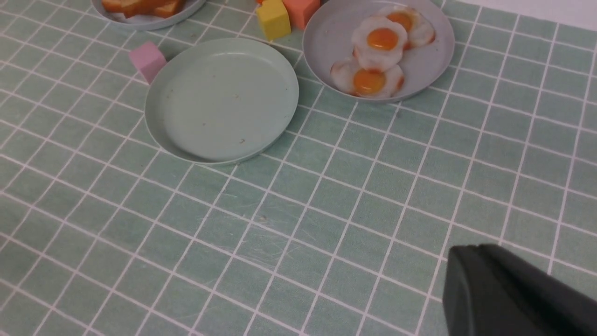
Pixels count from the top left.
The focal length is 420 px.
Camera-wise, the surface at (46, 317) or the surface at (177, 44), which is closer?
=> the surface at (46, 317)
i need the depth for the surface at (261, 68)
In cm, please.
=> 54.6cm
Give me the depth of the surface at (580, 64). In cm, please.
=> 51.3cm
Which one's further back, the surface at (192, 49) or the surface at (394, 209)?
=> the surface at (192, 49)
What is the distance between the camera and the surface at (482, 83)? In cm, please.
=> 51.3cm
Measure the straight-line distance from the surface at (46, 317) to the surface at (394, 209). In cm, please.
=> 37.0cm
